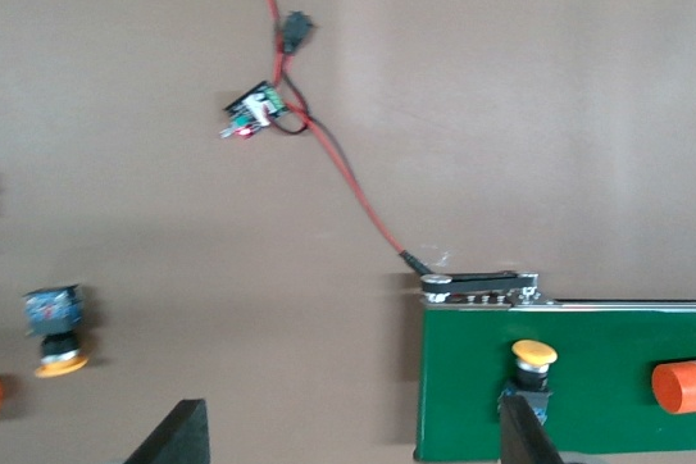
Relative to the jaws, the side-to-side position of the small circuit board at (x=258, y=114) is 11.3 cm left.
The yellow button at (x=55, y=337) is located 41.6 cm from the end effector's fingertips.
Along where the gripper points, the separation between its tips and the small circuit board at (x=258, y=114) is 31.6 cm.
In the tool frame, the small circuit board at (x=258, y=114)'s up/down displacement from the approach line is 13.5 cm up.
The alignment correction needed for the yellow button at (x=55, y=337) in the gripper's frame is 29.7 cm left and 7.1 cm down.
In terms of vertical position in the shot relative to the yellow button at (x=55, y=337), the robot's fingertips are further down.
